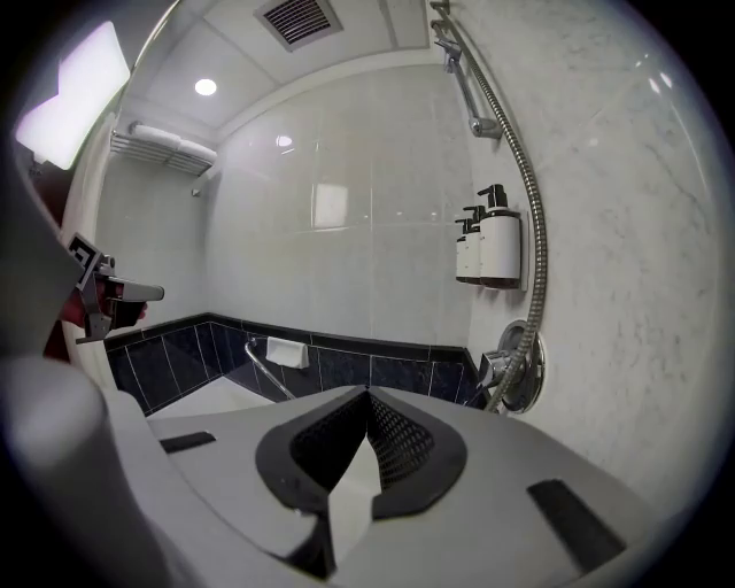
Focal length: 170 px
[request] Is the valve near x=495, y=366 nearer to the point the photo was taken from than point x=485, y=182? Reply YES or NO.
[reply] YES
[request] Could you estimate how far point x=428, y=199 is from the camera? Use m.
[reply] 0.497 m
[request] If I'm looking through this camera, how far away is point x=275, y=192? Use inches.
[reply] 25.4 in
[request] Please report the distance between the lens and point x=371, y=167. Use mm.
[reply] 526 mm
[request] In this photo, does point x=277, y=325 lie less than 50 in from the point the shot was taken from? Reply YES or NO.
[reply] YES
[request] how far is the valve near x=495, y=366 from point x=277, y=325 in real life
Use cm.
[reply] 80.7 cm
